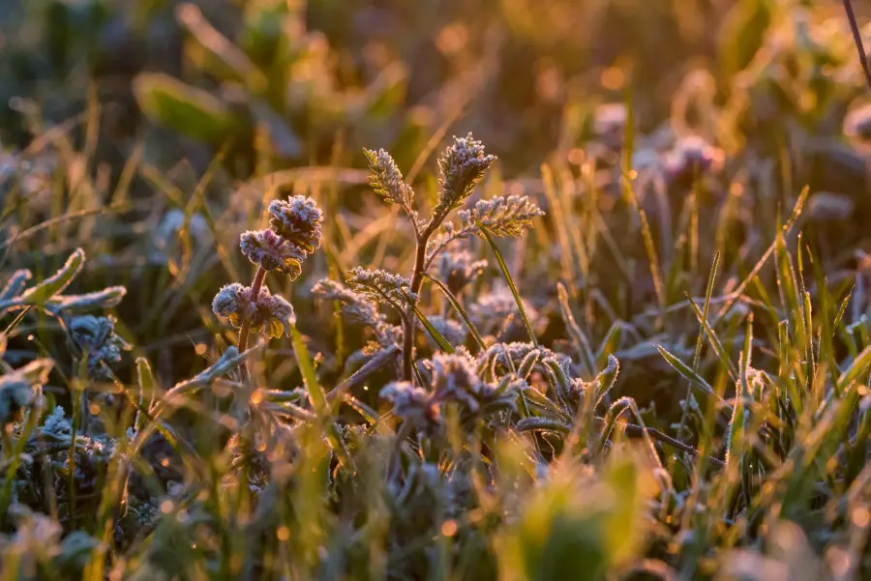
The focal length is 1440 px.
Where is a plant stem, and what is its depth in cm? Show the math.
Position in the image: (414, 290)
Edges: (403, 379), (430, 224)
Size in the image = sqrt((430 - 403)^2 + (379 - 224)^2) = 157 px
Actual size: about 3.4 cm
Distance = focal length * actual size / size in the image = 1440 * 3.4 / 157 = 31.2 cm
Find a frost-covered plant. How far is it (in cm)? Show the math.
Position in the image: (427, 230)
Edges: (402, 377), (483, 145)
Size in the image = sqrt((483 - 402)^2 + (377 - 145)^2) = 246 px
Actual size: about 5.2 cm
Distance = focal length * actual size / size in the image = 1440 * 5.2 / 246 = 30.4 cm
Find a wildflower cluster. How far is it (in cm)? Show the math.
Position in the image: (268, 257)
Edges: (239, 348), (305, 197)
Size in the image = sqrt((305 - 239)^2 + (348 - 197)^2) = 165 px
Actual size: about 3.6 cm
Distance = focal length * actual size / size in the image = 1440 * 3.6 / 165 = 31.4 cm
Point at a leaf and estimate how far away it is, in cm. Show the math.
Position in the image: (319, 397)
Edges: (290, 324), (352, 471)
Size in the image = sqrt((352 - 290)^2 + (471 - 324)^2) = 160 px
Actual size: about 3.3 cm
Distance = focal length * actual size / size in the image = 1440 * 3.3 / 160 = 29.7 cm
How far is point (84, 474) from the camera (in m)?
0.31
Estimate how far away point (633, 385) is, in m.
0.38
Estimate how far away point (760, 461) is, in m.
0.31
